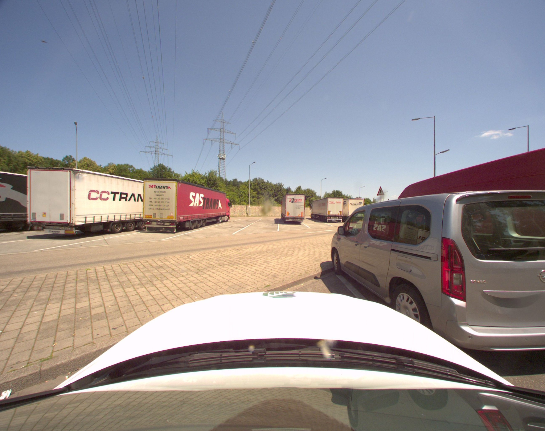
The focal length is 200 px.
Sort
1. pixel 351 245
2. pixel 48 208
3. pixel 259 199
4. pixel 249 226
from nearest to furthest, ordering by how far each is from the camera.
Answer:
1. pixel 351 245
2. pixel 48 208
3. pixel 249 226
4. pixel 259 199

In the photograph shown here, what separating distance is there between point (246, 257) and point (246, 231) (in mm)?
11461

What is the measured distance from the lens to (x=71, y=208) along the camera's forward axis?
11456 millimetres

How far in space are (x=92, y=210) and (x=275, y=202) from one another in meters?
46.7

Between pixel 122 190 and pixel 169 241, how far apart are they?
263 inches

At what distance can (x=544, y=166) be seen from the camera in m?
3.06

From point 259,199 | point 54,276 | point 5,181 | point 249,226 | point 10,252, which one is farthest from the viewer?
point 259,199

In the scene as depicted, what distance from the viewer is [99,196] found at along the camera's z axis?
13.1 metres

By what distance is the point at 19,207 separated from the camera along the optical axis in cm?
1400

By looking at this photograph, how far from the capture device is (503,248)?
2044mm

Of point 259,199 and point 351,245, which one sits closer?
point 351,245

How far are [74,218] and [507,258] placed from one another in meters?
16.7

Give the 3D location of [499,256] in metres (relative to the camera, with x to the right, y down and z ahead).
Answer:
(2.17, 0.41, 1.99)

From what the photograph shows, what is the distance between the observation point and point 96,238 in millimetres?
12606

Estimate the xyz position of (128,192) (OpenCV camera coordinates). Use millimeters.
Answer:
(-11259, -1612, 15573)

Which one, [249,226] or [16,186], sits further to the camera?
[249,226]

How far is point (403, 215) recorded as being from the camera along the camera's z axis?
2.81 m

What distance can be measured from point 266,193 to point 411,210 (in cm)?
5537

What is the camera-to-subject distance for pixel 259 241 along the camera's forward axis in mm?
11276

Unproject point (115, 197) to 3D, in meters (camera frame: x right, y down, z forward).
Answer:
(-11.31, -1.20, 14.37)

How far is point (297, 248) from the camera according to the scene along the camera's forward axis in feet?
27.5

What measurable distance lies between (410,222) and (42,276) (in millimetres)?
7282
